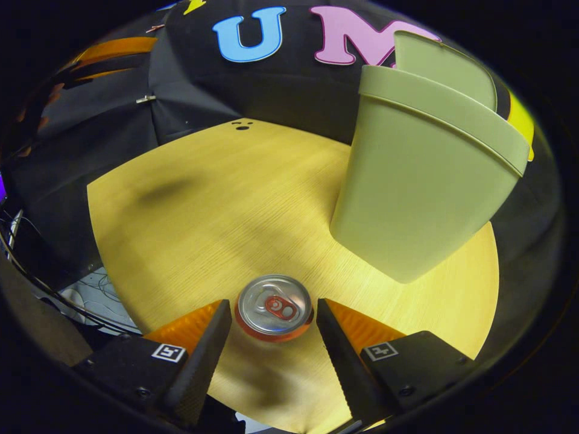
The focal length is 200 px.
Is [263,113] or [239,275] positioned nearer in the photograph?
[239,275]

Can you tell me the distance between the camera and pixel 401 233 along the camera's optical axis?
8.29 inches

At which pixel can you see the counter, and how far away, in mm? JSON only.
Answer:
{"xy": [224, 198], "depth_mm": 350}

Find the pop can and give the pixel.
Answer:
[274, 306]

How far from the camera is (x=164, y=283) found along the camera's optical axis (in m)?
0.21

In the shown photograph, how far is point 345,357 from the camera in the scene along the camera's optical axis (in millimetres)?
71

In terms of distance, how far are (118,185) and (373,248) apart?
606mm

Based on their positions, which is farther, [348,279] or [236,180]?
[236,180]

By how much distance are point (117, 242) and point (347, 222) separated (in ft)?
1.28

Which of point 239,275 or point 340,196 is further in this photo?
point 340,196

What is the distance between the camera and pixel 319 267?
0.849ft

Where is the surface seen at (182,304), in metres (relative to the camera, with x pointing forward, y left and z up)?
(0.193, 0.132, -0.124)

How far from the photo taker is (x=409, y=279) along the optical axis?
0.769 ft

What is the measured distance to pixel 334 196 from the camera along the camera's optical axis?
381 mm

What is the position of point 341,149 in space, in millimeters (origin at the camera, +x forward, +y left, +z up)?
(567, -167, 243)

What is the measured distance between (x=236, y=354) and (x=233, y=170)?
409 millimetres

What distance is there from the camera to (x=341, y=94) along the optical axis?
1.423 ft

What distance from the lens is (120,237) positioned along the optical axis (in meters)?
0.25

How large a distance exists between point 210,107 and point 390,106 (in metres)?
0.85
